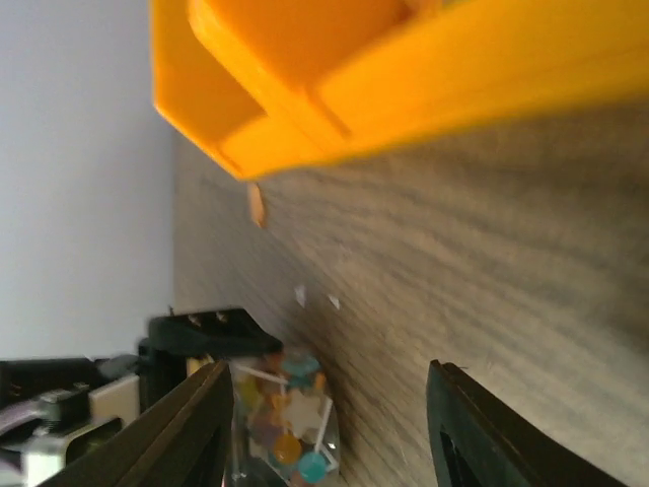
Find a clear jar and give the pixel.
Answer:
(266, 406)

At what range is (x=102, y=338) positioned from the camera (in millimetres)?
741

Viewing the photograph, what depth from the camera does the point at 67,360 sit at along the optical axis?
28.5 centimetres

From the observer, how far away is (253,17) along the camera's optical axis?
118mm

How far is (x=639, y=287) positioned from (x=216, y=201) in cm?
38.6

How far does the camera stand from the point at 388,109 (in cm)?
10.8

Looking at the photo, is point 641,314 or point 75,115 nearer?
point 641,314

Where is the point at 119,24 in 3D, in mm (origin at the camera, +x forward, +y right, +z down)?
(620, -322, -346)

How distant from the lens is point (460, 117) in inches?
3.65

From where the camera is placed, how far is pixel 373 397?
7.33 inches

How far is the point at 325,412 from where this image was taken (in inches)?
7.89

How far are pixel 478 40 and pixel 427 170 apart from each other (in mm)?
74

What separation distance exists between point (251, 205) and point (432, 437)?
0.825 feet

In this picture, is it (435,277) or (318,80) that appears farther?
(435,277)

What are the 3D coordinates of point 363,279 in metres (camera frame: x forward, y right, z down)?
(0.189, 0.020, 0.017)

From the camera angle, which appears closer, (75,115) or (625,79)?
(625,79)

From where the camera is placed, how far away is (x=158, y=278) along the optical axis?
0.758 metres

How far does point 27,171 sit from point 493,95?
0.732 meters
